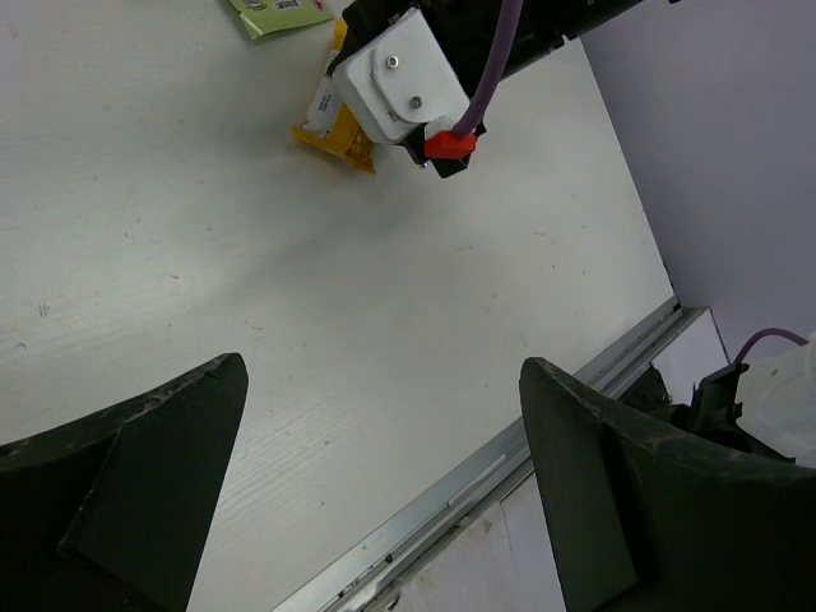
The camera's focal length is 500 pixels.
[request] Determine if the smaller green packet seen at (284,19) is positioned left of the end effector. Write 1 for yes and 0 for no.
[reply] 1
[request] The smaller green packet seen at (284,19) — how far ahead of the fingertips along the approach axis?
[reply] 31.2 cm in the pointing direction.
